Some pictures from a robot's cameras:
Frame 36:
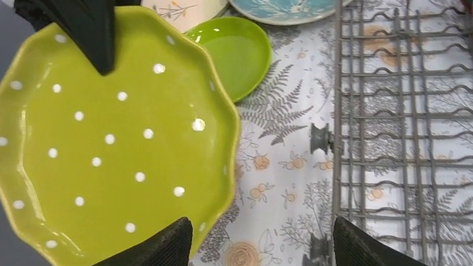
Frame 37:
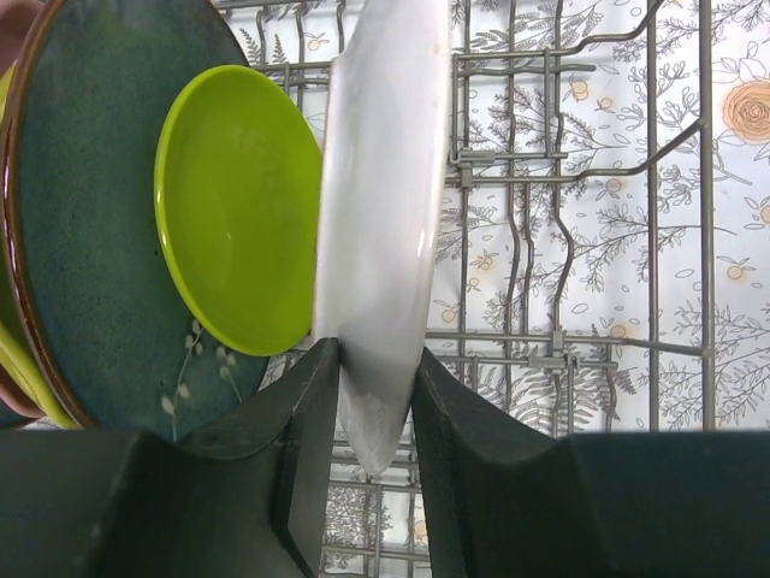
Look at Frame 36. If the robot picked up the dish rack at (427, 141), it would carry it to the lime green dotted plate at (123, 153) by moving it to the left in the frame.
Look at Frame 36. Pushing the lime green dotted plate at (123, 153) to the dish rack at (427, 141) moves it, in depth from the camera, farther
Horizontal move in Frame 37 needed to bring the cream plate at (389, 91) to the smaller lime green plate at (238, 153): left.
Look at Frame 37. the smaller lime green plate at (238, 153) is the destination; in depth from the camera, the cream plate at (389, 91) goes farther
